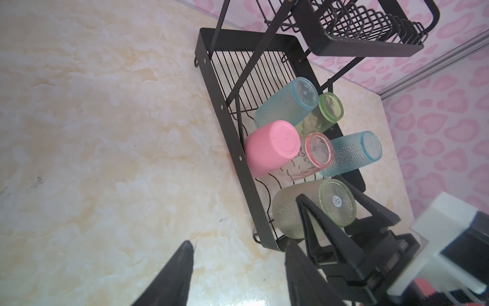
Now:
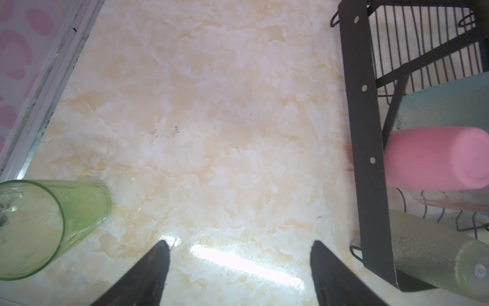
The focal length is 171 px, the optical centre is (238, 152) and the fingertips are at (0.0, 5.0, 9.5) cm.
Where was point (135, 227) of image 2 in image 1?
out of view
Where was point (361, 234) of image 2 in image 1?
[253, 220]
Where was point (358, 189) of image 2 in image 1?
[241, 184]
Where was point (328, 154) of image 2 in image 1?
[216, 164]
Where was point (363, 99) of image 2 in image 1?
[224, 115]
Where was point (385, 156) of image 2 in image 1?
[245, 153]
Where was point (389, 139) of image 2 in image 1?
[244, 141]
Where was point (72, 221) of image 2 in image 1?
out of view
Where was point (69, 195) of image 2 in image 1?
out of view
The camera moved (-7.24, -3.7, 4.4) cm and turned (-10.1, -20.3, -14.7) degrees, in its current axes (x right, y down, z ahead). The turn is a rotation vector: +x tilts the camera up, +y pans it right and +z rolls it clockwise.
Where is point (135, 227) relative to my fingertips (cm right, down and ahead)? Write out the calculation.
Match in image 1: out of view, so can't triangulate
Depth by eye: about 24.7 cm
Right of the camera: about -14.9 cm
Down from the camera: about 10.2 cm
Offset = (right, down, depth) - fingertips = (-14.9, 10.2, 24.7) - (0.0, 5.0, 9.5) = (-14.9, 5.2, 15.2) cm
If I closed now, would that point be between the fingertips? no
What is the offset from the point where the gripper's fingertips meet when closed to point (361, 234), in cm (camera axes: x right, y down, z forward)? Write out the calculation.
Match in image 1: (253, 220)
Lens distortion: small
Corrected for the turn = (253, 220) rotated by (10.1, 20.3, 14.7) degrees = (300, 200)
Disparity in x = 300 - 361 = -61 px
Pixels from centre = 300 - 238 = 62 px
Depth = (focal length * move right - pixels from centre * move ahead) / disparity = (171 * (-7.24) - 62 * 4.4) / (-61) = (-1238.04 - 272.8) / (-61) = -1510.84 / (-61) = 24.8 cm
Right of the camera: about 17.9 cm
Down from the camera: about 11.1 cm
Offset = (right, down, depth) - fingertips = (17.9, 11.1, 24.8) - (0.0, 5.0, 9.5) = (17.9, 6.1, 15.3) cm
If I closed now, would that point be between the fingertips? no
